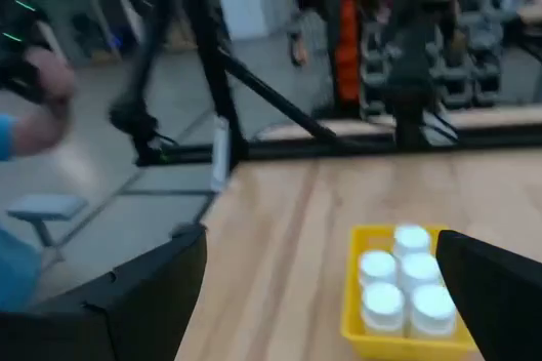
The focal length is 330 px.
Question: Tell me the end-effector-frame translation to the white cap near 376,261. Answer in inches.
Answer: right by 3.1, down by 5.3, forward by 7.7

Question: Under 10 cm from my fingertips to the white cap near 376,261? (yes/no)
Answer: no

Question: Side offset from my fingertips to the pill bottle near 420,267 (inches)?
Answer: right by 4.7

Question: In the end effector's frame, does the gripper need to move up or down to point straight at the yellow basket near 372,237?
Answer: down

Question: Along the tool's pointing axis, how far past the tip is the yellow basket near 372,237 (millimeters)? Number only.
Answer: 263

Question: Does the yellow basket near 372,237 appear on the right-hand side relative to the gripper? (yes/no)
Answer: yes

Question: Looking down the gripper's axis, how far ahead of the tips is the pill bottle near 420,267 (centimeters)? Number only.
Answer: 18.1

